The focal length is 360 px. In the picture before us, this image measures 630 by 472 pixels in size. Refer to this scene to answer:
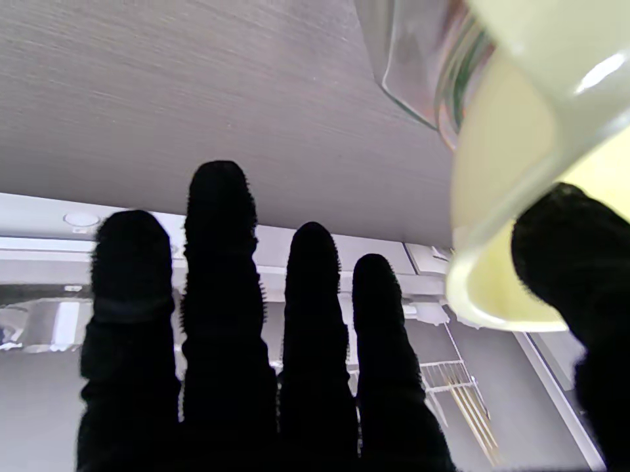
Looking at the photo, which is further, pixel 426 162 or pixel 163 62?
pixel 426 162

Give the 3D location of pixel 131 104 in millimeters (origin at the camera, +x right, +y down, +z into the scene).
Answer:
(-131, -94, 244)

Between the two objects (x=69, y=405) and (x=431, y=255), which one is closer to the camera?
(x=69, y=405)

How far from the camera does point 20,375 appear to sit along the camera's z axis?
0.802ft

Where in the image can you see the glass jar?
[417, 59]

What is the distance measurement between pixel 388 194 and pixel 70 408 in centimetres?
36.0

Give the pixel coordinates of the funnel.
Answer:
(510, 196)

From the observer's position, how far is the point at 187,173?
32.7 cm

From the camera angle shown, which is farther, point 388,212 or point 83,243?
point 388,212

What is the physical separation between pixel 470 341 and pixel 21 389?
52.5 cm

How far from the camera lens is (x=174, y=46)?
0.691ft

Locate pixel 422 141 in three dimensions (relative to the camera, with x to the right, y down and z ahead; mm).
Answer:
(100, -88, 342)

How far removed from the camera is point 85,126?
25.4cm

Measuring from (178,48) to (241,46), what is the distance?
0.039 meters

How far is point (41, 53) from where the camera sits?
19.8cm

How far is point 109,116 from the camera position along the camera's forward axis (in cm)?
25.0

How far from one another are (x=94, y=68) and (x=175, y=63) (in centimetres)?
5.1

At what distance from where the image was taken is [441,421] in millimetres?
413

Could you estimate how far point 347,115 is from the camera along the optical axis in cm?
29.2
